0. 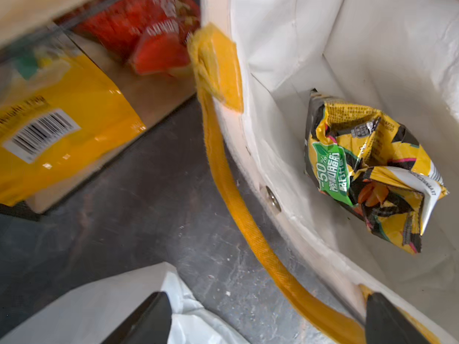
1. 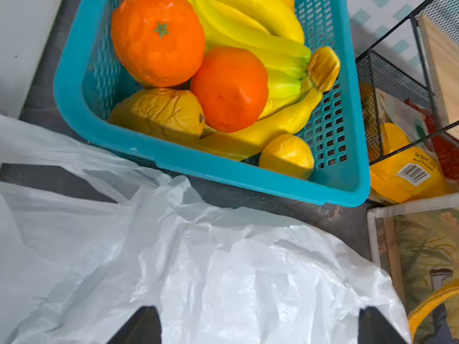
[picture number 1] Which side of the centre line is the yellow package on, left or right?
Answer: Right
